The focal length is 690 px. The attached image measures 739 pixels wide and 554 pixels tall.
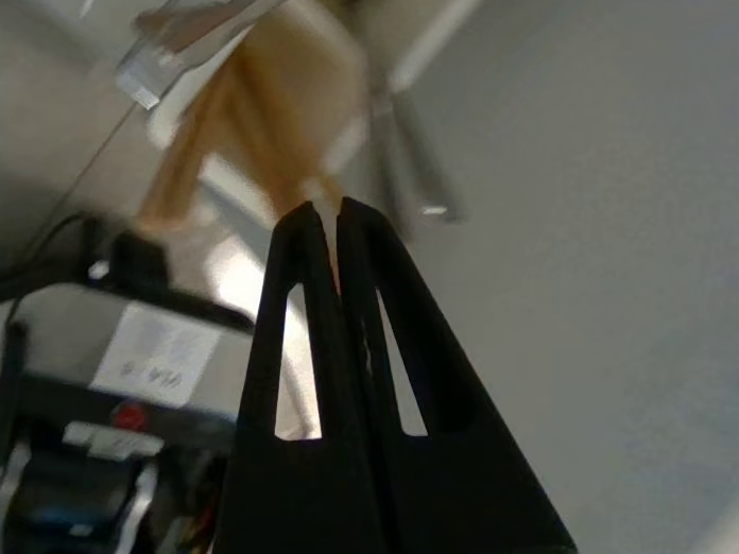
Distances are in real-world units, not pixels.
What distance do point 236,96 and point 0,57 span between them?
0.586m

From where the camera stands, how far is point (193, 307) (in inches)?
26.98

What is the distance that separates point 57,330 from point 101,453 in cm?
16.1

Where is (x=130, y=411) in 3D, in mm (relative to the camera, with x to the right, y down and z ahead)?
(-246, 138, 686)

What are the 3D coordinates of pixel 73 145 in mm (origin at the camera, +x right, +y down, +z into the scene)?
(-357, -158, 793)

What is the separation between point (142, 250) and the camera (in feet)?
2.524

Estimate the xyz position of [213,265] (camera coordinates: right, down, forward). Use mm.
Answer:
(-217, -16, 936)

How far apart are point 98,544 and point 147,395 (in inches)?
8.84

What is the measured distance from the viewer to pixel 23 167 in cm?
77.7

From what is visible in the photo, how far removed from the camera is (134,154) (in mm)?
826

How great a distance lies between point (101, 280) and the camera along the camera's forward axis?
634mm

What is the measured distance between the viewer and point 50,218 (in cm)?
81.2

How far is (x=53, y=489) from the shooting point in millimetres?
727

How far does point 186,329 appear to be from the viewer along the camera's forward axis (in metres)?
0.672

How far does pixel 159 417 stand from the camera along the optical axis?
702mm

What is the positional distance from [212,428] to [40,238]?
32.9 cm
